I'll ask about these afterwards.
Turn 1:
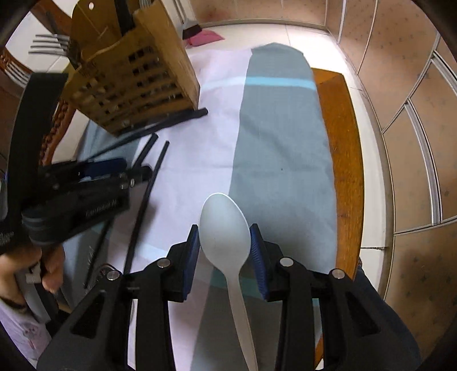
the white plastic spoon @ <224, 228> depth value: 12cm
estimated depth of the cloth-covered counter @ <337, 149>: 14cm
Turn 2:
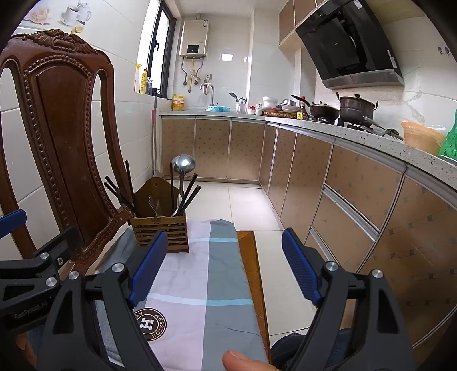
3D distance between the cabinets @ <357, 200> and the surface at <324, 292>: 62cm
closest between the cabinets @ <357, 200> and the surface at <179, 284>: the surface at <179, 284>
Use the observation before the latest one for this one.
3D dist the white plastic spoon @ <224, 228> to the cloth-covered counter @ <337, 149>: 13cm
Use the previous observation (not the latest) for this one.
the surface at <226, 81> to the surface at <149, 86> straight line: 10cm
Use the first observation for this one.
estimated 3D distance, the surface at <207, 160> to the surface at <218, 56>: 19cm
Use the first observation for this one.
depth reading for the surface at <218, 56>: 22cm
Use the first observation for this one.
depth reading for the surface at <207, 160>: 16cm
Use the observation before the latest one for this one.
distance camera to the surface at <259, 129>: 16cm
